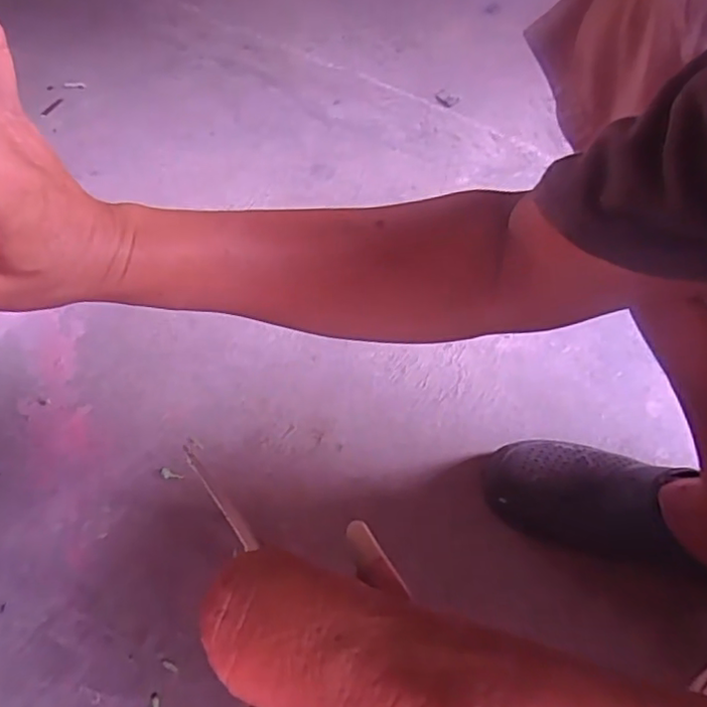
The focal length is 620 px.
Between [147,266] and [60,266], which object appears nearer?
[60,266]

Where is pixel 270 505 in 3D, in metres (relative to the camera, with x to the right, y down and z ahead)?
(-0.095, 0.162, 0.681)

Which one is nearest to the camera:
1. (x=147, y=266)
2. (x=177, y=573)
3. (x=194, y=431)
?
(x=147, y=266)

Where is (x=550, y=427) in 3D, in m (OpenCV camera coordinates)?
(0.215, 0.080, 0.743)

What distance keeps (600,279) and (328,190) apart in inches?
28.12

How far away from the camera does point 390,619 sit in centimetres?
9.6

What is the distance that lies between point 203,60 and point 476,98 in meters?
0.61

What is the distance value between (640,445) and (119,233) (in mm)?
615

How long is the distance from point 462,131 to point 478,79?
160 mm

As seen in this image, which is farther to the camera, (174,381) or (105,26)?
(105,26)

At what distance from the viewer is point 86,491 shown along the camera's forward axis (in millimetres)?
684

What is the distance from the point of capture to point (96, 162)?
3.521ft

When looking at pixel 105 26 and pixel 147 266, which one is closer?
pixel 147 266

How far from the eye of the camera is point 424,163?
3.493 ft

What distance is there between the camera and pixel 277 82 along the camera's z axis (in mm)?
1274

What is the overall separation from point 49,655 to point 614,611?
53.4 centimetres

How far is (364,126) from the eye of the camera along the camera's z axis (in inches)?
45.68

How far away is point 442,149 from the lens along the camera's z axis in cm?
108.6

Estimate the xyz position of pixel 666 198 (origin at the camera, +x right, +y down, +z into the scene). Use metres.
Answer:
(0.138, -0.071, 0.296)

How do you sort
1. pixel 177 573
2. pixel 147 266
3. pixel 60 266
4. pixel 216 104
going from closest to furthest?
pixel 60 266, pixel 147 266, pixel 177 573, pixel 216 104

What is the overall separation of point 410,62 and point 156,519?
1.06m

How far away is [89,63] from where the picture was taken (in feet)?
4.26

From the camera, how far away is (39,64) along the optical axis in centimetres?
128.3
